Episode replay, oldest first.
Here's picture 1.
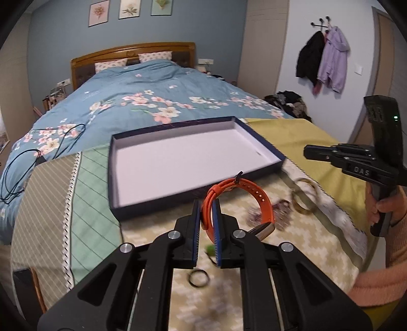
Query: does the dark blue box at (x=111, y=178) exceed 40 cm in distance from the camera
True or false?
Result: false
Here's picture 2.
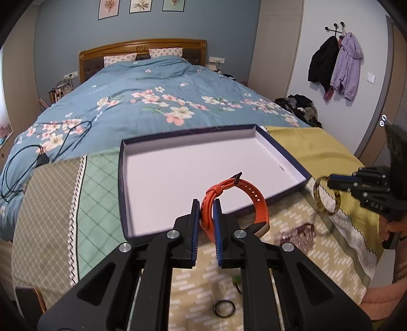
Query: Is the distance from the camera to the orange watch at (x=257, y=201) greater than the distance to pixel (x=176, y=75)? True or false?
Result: false
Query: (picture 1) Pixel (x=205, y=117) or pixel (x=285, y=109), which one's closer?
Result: pixel (x=205, y=117)
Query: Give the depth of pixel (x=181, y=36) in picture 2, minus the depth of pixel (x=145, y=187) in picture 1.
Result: 140.0 cm
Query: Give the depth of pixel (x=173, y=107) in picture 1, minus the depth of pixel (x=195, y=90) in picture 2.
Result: -30.2 cm
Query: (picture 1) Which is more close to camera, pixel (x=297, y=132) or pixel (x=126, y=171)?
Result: pixel (x=126, y=171)
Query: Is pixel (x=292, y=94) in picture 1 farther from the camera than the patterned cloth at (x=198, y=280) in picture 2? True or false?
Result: true
